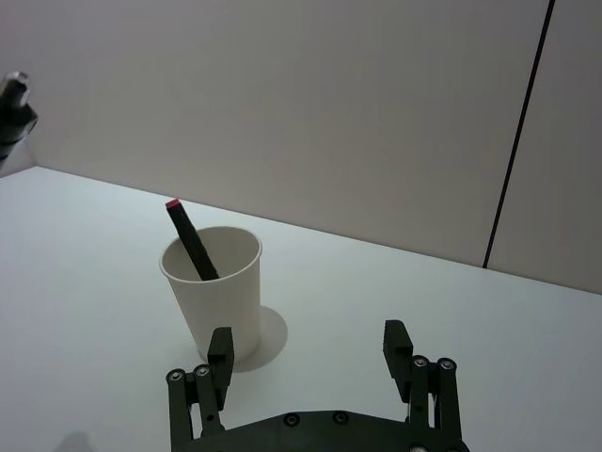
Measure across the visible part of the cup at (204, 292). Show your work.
Real span ≈ 7.4 cm
Edge pixels: (173, 291), (259, 294)
Span in the image = sqrt((259 - 173)^2 + (294 - 291)^2) = 86 px
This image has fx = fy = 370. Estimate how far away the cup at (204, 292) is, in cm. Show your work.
Depth = focal length * real span / span in the image = 370 * 7.4 / 86 = 31.8 cm
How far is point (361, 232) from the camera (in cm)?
53.0
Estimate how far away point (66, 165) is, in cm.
77.9
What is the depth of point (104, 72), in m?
0.600
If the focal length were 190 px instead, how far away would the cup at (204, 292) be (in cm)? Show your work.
Depth = focal length * real span / span in the image = 190 * 7.4 / 86 = 16.3 cm
